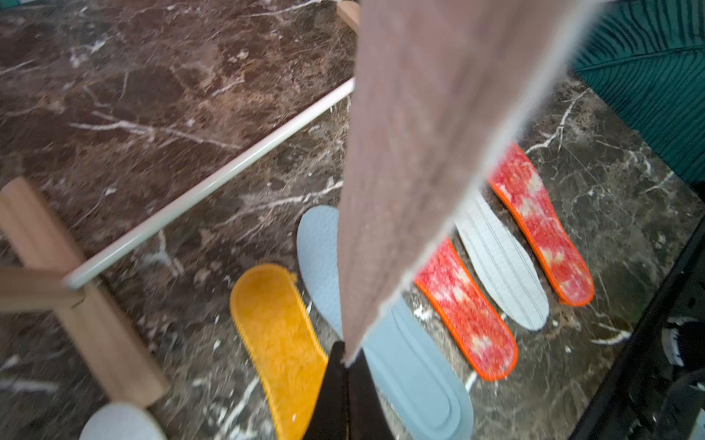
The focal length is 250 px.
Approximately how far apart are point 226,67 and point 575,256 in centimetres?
47.6

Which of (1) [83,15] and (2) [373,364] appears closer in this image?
(2) [373,364]

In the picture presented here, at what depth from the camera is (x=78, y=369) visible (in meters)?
0.200

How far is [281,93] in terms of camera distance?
0.308 m

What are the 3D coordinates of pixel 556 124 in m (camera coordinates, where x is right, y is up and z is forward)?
(0.314, 0.123, 0.368)

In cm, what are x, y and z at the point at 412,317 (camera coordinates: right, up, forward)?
(6.6, -9.8, 24.7)

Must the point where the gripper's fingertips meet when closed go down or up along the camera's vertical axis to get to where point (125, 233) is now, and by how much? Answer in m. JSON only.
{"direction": "up", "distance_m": 0.033}

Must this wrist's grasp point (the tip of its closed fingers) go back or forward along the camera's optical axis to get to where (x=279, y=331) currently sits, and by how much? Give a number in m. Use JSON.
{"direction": "forward", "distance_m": 0.127}

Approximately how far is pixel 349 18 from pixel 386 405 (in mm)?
441

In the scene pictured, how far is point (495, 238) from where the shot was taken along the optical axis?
0.294m

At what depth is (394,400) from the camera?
0.736 feet

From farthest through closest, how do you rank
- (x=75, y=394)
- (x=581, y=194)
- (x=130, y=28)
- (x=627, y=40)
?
(x=627, y=40) → (x=581, y=194) → (x=130, y=28) → (x=75, y=394)

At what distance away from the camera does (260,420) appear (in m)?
0.210

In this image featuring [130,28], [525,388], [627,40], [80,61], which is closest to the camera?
[525,388]

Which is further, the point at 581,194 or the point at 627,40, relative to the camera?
the point at 627,40

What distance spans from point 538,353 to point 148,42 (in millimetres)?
556

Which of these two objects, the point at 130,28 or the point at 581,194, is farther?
the point at 581,194

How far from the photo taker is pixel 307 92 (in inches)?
12.38

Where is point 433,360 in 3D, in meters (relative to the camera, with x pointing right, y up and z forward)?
(0.084, -0.133, 0.238)

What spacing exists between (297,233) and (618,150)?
0.490 metres

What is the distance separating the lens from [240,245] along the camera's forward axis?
0.814ft

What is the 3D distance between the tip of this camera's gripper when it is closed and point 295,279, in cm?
15.5

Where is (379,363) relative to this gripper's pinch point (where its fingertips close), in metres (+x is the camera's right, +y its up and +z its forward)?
(0.031, -0.081, 0.135)

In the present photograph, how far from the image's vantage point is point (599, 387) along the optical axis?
0.265 meters

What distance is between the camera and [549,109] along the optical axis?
1.232 ft

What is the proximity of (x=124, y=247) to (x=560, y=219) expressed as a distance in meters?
0.482

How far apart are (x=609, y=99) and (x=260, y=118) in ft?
2.022
